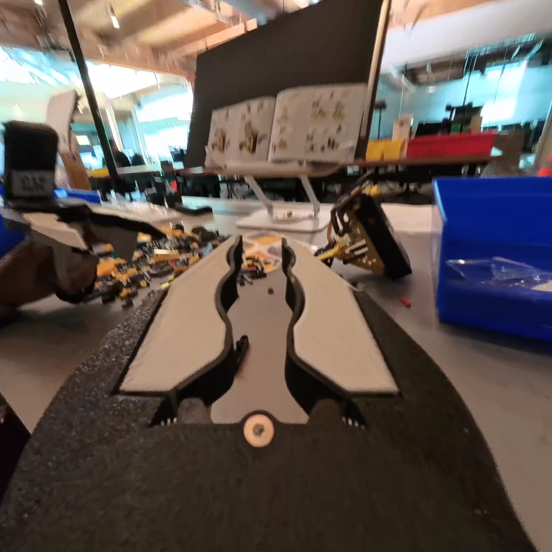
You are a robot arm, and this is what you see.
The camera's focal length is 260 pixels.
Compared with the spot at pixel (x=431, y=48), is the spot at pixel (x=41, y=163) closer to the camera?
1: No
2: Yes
2

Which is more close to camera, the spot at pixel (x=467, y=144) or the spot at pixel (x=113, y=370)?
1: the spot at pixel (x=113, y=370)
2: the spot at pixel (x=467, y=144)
1

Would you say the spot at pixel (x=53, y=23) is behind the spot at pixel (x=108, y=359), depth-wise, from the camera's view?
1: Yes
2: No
1

